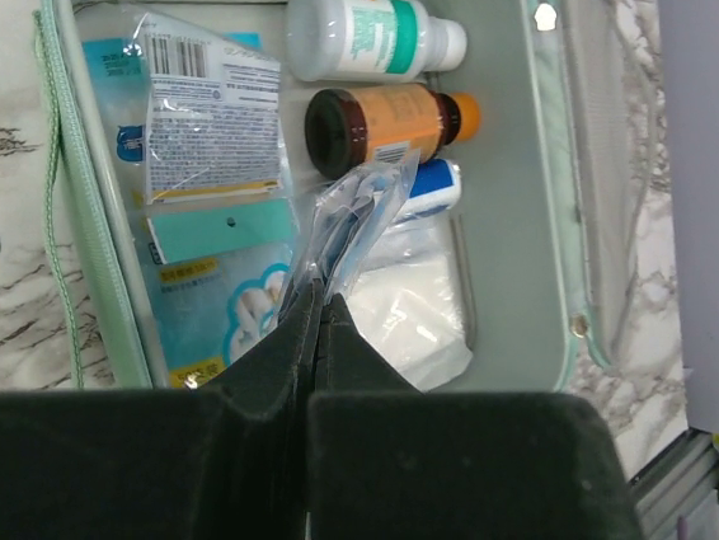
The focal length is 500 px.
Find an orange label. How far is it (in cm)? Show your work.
Position in the image: (402, 114)
Edges: (393, 85), (400, 157)
Apparent span = sqrt((400 - 393)^2 + (157 - 85)^2) = 72 px
Actual span ≈ 3.8 cm
Distance = focal length * actual span / apparent span = 500 * 3.8 / 72 = 26.4 cm
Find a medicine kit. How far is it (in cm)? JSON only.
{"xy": [537, 235], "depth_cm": 27.9}
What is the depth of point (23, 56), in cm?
20.4
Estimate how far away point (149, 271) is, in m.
0.20
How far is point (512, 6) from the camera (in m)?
0.26
